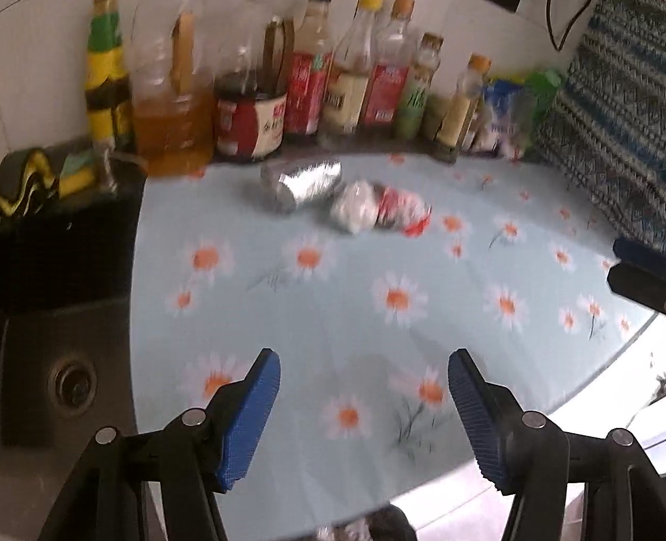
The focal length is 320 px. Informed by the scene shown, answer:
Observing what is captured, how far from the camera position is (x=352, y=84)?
1.294ft

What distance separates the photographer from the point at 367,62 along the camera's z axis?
0.380 meters

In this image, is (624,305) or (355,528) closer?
(624,305)

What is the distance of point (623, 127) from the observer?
0.424 metres

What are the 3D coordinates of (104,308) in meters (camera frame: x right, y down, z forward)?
(-0.389, 0.062, 0.448)

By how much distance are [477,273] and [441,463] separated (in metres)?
0.223

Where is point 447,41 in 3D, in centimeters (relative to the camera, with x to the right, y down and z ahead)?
(19.0, -40.8, 44.5)

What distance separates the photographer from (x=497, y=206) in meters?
0.459

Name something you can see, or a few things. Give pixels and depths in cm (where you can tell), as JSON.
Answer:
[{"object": "white paper wad", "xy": [357, 206], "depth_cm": 34.1}, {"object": "daisy-print tablecloth", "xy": [343, 300], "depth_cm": 30.3}, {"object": "dark sink", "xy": [49, 333]}, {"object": "red-and-white wrapper", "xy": [404, 211], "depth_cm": 35.2}, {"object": "crumpled silver foil wrapper", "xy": [301, 182], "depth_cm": 34.0}, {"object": "patterned cloth", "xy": [654, 97]}]

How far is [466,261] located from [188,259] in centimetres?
31.0

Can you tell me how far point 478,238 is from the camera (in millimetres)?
396

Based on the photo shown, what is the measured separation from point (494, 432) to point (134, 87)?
446mm

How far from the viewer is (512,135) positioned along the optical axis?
0.562 meters

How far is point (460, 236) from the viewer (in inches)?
15.46

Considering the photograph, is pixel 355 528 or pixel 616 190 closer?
pixel 355 528

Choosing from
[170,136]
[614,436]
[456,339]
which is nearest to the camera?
[614,436]

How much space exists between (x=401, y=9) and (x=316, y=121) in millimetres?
218

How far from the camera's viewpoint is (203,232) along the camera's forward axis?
333 millimetres
